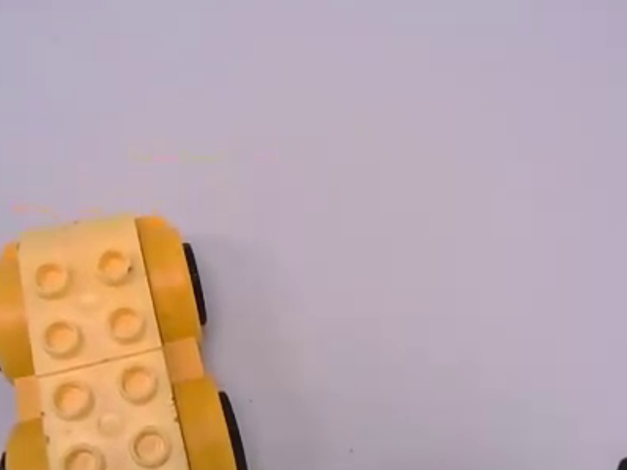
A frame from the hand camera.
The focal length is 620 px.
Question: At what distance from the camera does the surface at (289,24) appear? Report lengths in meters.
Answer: Approximately 0.26 m.

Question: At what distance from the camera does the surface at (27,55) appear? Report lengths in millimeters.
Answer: It's 233 mm away.

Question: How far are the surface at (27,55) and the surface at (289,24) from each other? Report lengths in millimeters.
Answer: Best guess: 102 mm.

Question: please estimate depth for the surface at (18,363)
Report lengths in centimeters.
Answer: Approximately 16 cm.

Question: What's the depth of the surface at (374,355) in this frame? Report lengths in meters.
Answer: I'd estimate 0.20 m.

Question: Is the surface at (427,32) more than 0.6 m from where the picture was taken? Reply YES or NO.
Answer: NO

